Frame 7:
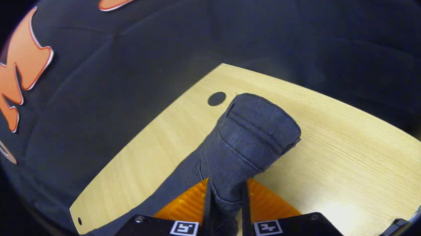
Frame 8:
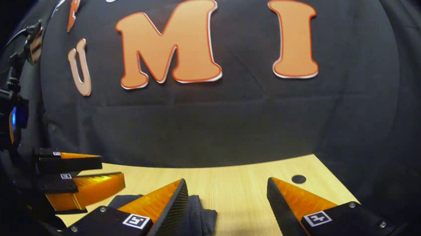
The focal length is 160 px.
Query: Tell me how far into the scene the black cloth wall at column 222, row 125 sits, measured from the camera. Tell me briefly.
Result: Around 55 cm.
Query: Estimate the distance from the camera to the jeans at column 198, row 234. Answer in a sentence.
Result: The depth is 30 cm.
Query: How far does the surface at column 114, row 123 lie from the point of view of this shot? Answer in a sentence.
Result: It's roughly 59 cm from the lens.
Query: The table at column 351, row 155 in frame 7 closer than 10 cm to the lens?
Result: No
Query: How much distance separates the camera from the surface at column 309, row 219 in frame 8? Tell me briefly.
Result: Close to 6 cm.
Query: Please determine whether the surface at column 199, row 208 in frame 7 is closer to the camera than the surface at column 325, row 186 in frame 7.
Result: Yes
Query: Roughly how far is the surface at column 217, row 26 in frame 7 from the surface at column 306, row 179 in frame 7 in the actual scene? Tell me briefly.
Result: About 52 cm.
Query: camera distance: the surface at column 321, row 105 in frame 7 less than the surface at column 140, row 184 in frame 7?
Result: Yes
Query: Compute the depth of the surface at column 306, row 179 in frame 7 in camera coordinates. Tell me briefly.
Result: Somewhere near 20 cm.
